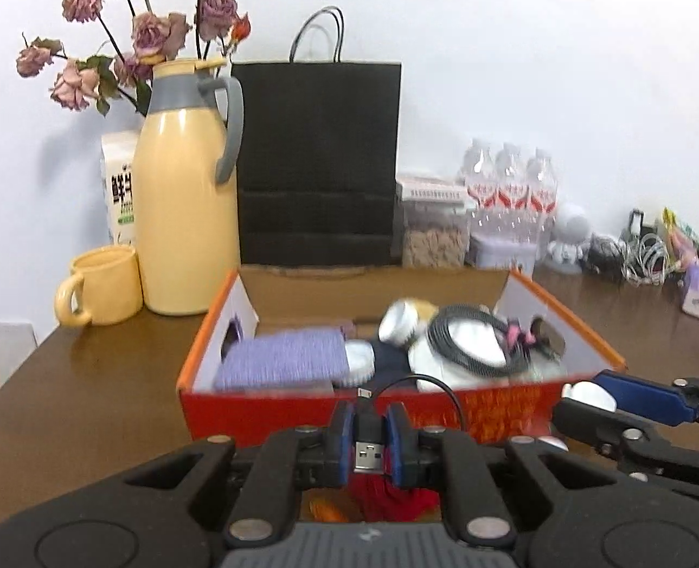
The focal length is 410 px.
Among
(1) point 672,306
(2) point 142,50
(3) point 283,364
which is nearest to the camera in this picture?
(3) point 283,364

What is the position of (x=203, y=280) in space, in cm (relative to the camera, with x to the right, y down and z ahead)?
(-18.2, -0.6, 48.2)

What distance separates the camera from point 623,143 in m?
0.69

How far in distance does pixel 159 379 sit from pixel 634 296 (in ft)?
2.48

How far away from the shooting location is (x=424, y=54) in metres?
0.63

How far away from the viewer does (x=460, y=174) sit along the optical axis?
27.65 inches

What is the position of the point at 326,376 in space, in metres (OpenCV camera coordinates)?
(-0.017, 0.068, 0.292)

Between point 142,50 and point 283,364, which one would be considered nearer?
point 283,364

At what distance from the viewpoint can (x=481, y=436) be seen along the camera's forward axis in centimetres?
26.6

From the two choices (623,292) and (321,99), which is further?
(623,292)

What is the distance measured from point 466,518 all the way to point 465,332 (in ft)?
0.95

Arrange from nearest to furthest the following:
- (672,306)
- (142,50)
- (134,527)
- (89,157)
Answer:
(134,527)
(142,50)
(672,306)
(89,157)

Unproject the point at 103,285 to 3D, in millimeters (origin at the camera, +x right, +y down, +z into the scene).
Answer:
(-308, -3, 439)

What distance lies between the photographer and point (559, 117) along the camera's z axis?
67.0 cm

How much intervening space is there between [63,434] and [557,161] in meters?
0.88

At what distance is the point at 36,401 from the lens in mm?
303

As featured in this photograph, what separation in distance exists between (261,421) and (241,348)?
99 mm

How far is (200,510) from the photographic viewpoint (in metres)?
0.07

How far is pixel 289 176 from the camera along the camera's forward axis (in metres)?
0.59

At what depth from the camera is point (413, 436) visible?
10.4cm

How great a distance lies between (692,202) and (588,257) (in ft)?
1.33

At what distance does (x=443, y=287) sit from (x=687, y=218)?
81.0cm

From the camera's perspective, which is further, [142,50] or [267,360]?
[142,50]
